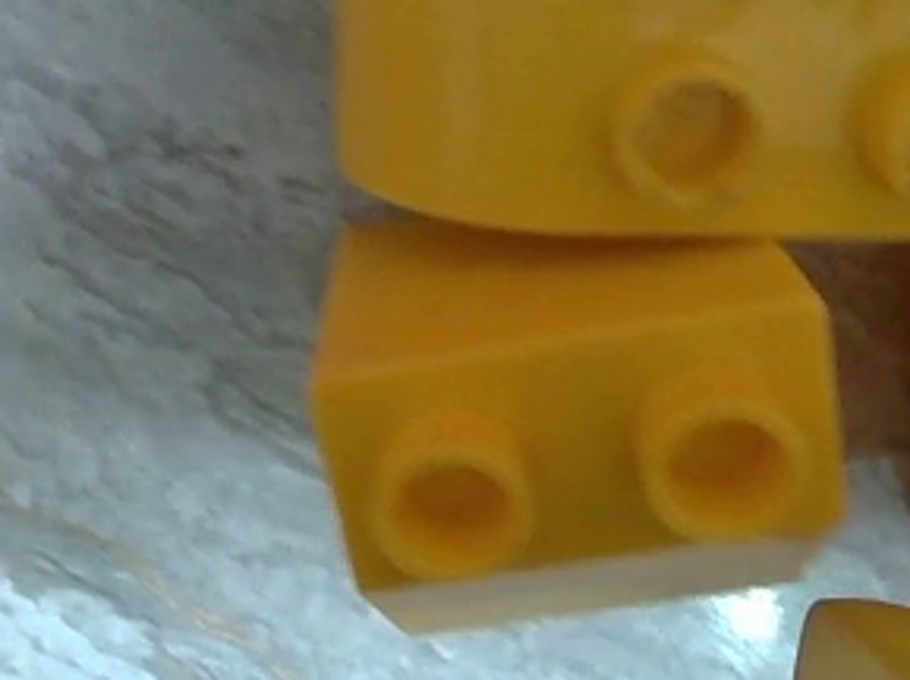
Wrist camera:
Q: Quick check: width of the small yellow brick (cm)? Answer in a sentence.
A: The width across the small yellow brick works out to 3.1 centimeters.
